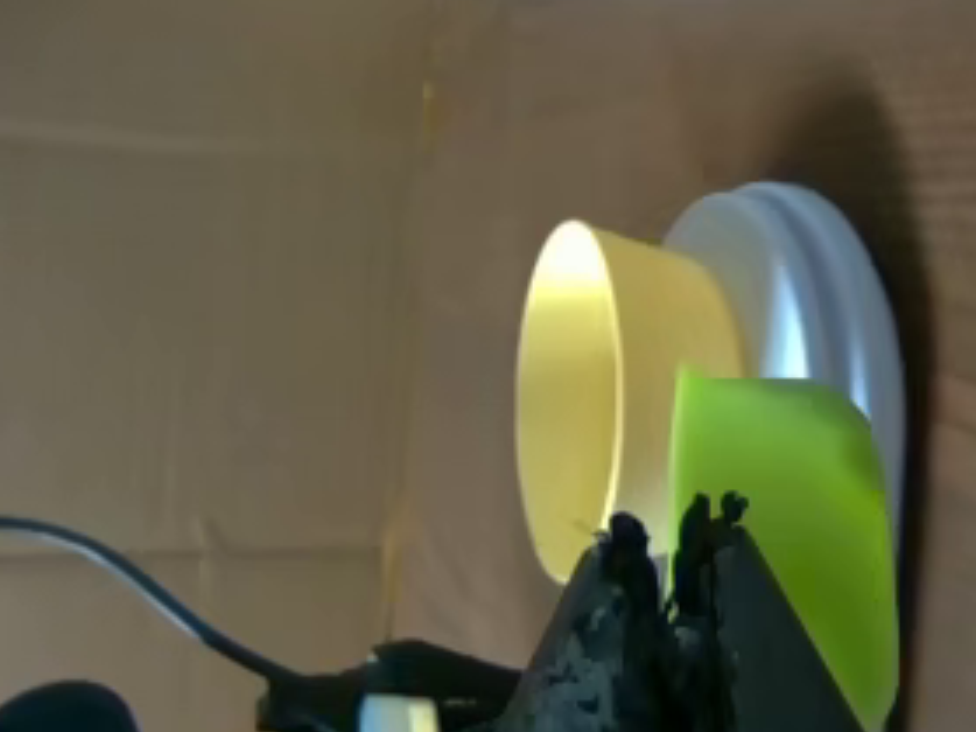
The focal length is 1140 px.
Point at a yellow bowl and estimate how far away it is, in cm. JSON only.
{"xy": [627, 316], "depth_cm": 33.7}
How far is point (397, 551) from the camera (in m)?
1.11
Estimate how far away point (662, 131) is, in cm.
54.2
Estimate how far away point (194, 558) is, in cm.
106.4
